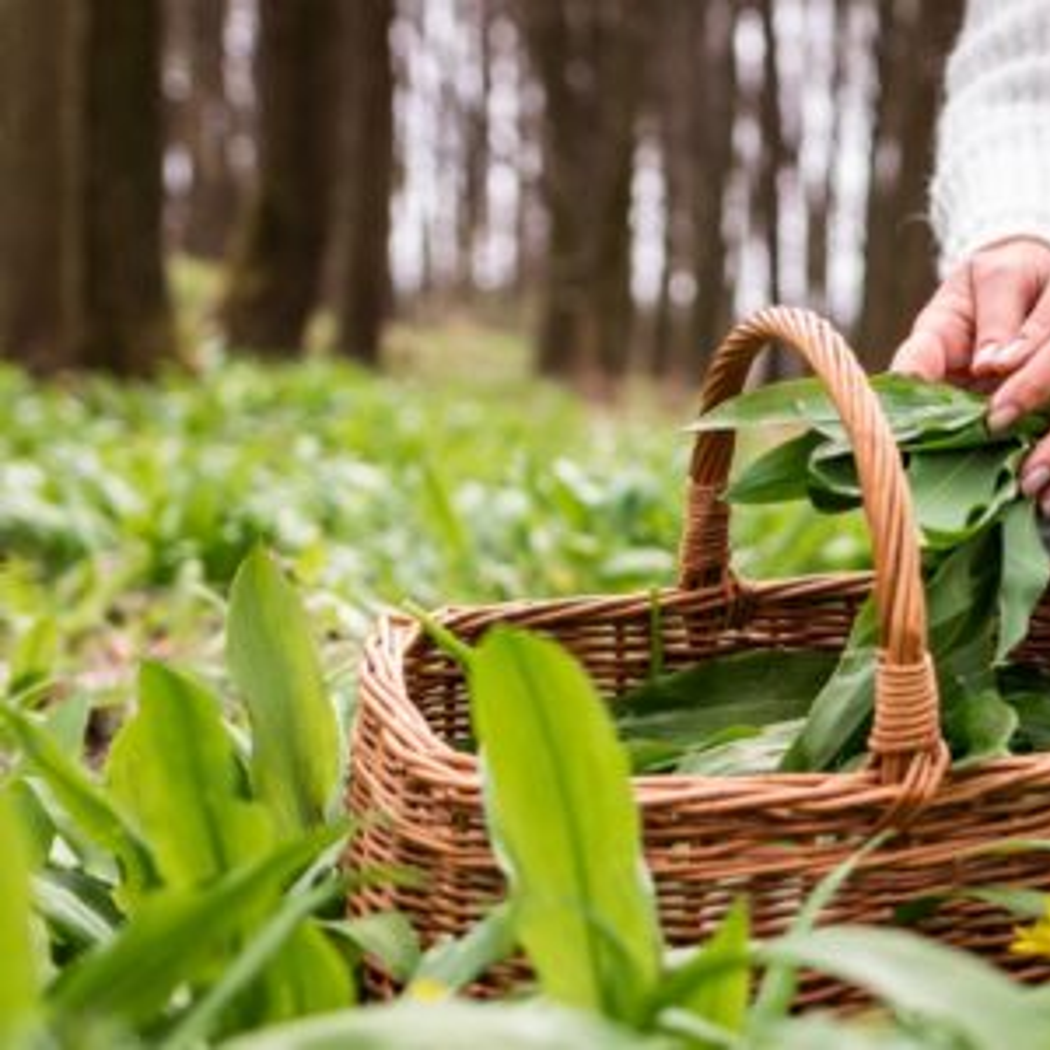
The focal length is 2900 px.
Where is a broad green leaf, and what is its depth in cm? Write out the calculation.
Position in the image: (565, 824)
Opposite edges: (512, 631), (617, 1016)
Size in the image = sqrt((617 - 512)^2 + (1016 - 631)^2) = 399 px
Actual size ≈ 15.8 cm
Distance from the camera = focal length * actual size / size in the image = 2900 * 15.8 / 399 = 114.8 cm
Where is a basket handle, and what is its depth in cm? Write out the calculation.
Position in the image: (887, 530)
Opposite edges: (750, 316), (936, 785)
Size in the image = sqrt((936 - 750)^2 + (785 - 316)^2) = 505 px
Actual size ≈ 21.3 cm
Distance from the camera = focal length * actual size / size in the image = 2900 * 21.3 / 505 = 122.3 cm
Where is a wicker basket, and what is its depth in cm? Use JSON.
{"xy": [817, 806], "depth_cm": 120.5}
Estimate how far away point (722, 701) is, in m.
1.516
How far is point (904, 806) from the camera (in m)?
1.216
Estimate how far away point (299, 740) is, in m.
1.433
